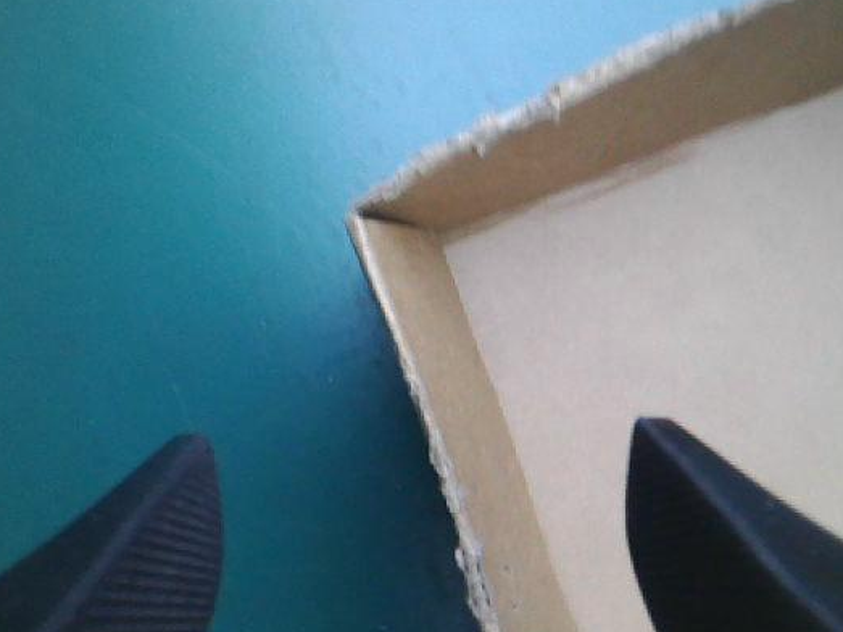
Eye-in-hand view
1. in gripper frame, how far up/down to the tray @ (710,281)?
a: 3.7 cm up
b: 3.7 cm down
b: 3.7 cm down
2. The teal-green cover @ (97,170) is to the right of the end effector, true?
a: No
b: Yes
a: No
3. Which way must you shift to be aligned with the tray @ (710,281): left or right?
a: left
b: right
b: right
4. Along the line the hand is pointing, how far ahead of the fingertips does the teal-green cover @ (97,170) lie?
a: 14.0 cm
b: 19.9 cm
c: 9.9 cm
b: 19.9 cm
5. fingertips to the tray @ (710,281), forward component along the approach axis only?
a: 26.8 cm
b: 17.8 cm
b: 17.8 cm
